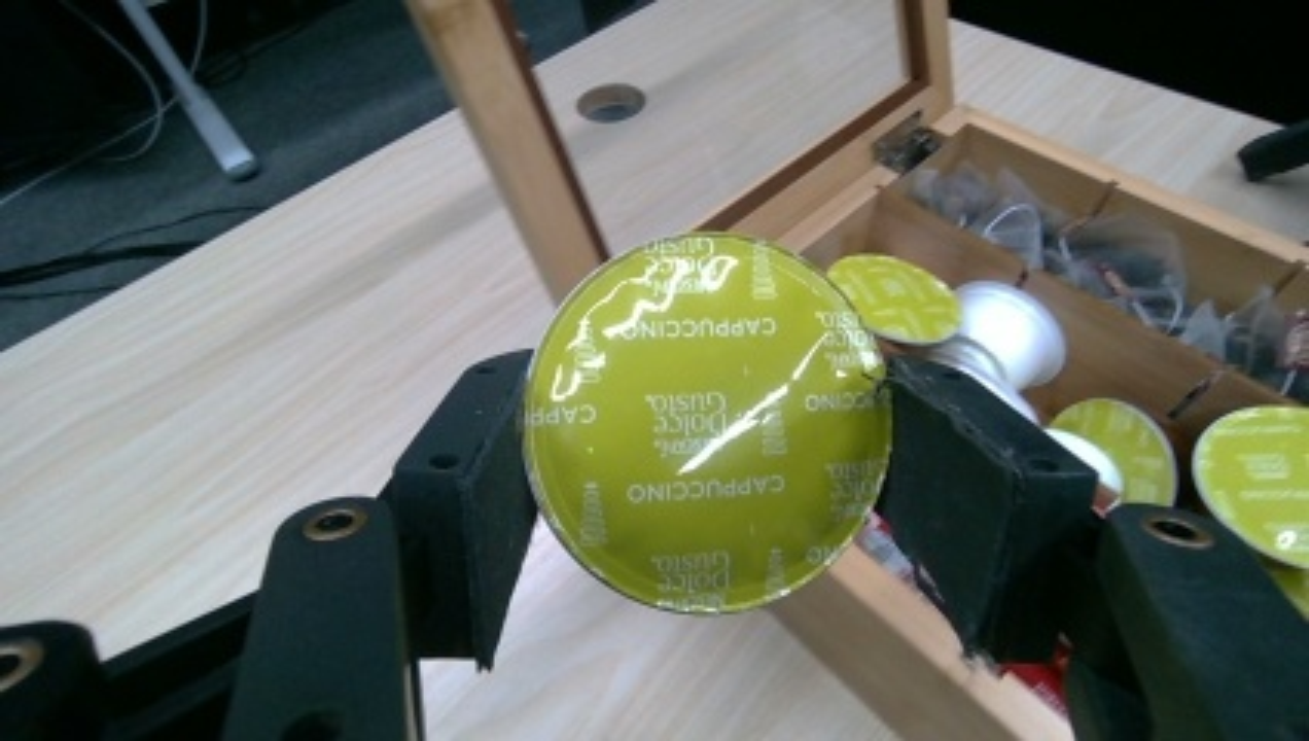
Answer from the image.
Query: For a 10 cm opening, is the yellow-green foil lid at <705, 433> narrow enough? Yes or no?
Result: yes
